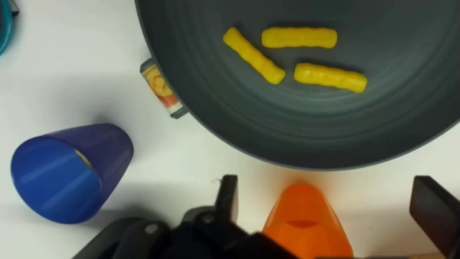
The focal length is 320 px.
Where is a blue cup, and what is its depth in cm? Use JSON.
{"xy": [71, 162], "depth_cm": 31.7}
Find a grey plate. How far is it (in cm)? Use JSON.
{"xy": [432, 38], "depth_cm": 23.8}
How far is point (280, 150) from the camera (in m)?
0.256
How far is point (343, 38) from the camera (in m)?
0.252
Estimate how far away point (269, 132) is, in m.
0.263
